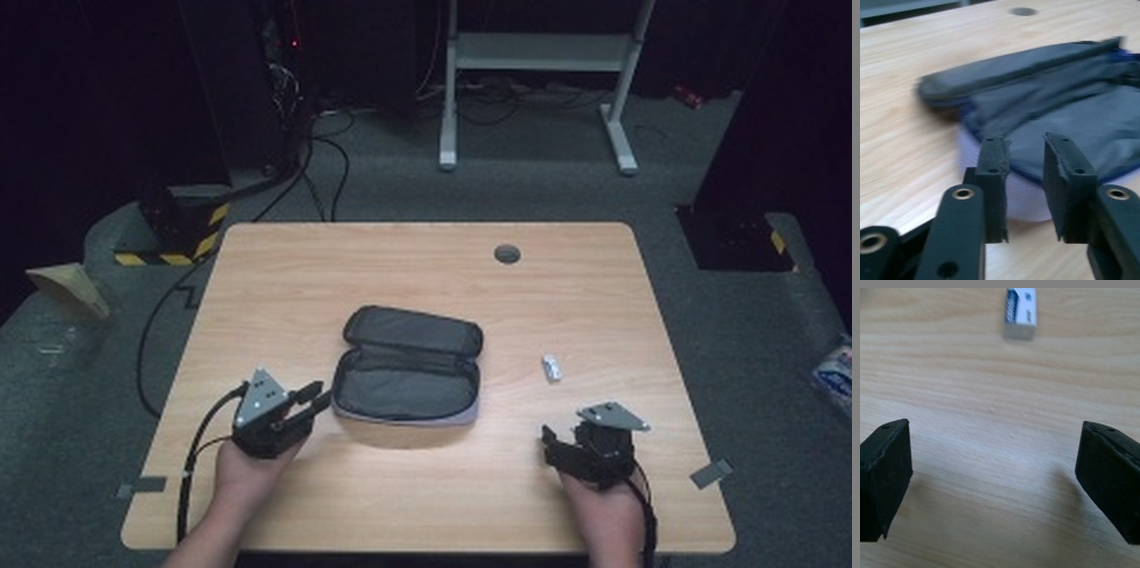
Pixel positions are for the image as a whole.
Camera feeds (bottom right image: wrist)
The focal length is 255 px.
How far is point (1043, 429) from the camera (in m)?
0.12
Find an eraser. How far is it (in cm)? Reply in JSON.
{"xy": [1021, 306], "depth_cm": 14.7}
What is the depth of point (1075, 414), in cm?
12.4
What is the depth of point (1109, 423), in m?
0.12
